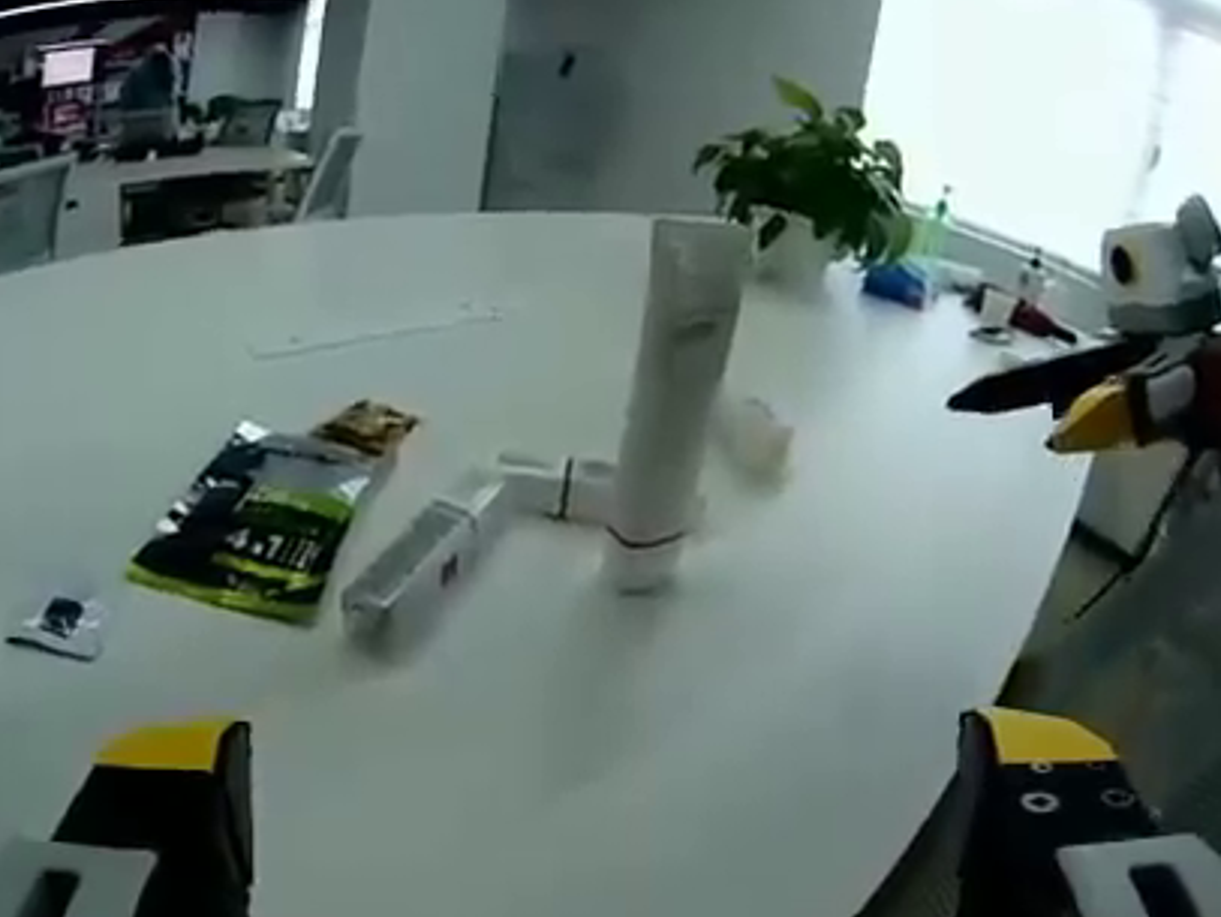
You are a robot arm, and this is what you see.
**Report x, y, z in m for the tall white tube, relative to the camera, with axes x right, y down, z forward.**
(0.037, -0.070, 0.250)

**pos of the potted plant relative to cam, x right, y down, z forward, in m**
(0.352, -0.403, 0.966)

